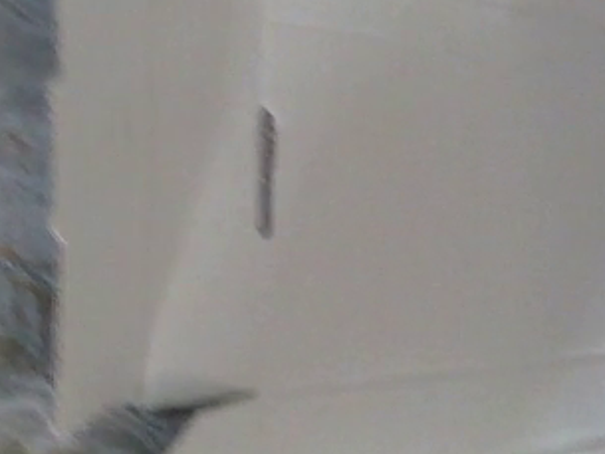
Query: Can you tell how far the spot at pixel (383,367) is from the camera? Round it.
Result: 28 centimetres.
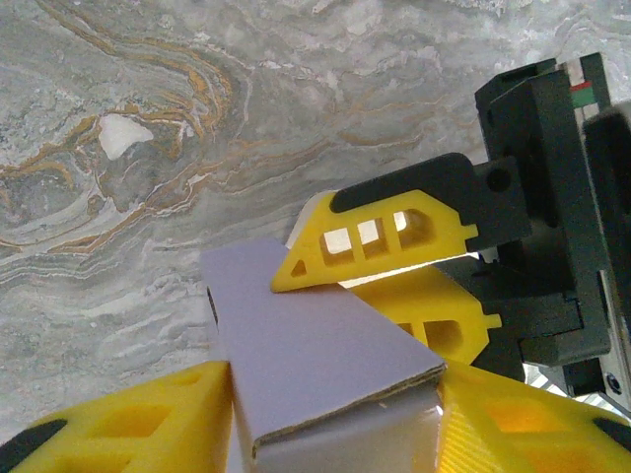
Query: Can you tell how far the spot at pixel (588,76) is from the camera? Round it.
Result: 9 centimetres.
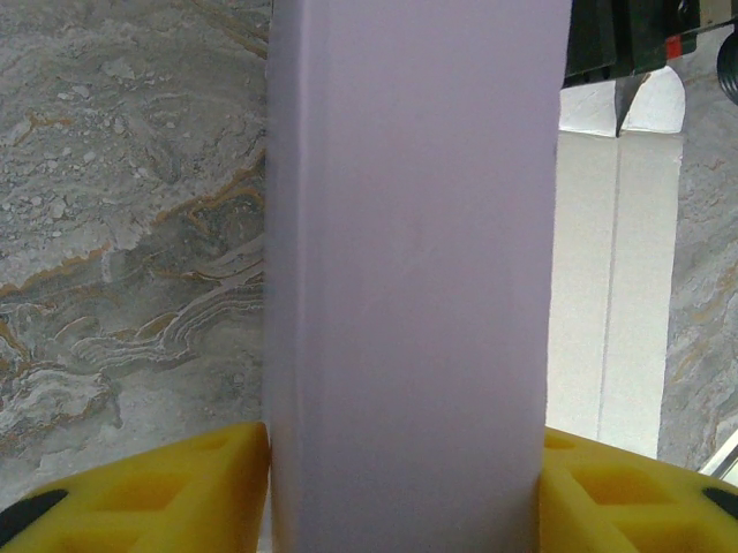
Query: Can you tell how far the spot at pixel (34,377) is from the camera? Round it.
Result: 17 centimetres.
